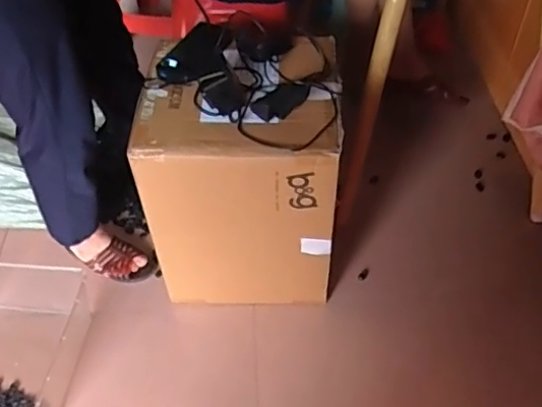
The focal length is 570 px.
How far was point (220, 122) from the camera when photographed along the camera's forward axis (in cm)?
90.9

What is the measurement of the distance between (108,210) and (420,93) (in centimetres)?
83.0

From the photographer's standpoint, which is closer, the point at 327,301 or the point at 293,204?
the point at 293,204

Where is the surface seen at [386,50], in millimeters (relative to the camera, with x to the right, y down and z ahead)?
(216, -286, 1085)

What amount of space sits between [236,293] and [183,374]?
0.651 ft

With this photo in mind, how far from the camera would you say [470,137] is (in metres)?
1.450

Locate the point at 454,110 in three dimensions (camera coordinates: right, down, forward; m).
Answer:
(0.456, -0.232, 1.458)

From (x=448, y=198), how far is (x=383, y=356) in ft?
1.462

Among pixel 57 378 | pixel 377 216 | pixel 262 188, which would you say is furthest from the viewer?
pixel 377 216

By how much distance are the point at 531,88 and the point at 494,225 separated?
1.274ft

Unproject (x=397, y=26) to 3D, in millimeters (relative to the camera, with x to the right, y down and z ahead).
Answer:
(228, -320, 1055)

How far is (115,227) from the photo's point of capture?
135.5 cm

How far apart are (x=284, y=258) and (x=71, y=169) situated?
42.9 cm

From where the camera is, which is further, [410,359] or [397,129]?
[397,129]

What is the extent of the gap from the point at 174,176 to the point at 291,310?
432 millimetres

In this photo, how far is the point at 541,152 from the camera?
121.1cm

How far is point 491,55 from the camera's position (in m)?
1.540

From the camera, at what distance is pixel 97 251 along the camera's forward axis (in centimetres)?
126.7

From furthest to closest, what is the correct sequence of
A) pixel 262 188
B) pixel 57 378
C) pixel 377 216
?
pixel 377 216 → pixel 57 378 → pixel 262 188

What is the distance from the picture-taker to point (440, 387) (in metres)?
1.138

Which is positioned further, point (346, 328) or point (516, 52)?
point (516, 52)

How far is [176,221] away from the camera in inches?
40.89

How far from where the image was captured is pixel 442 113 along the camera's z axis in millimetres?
1457
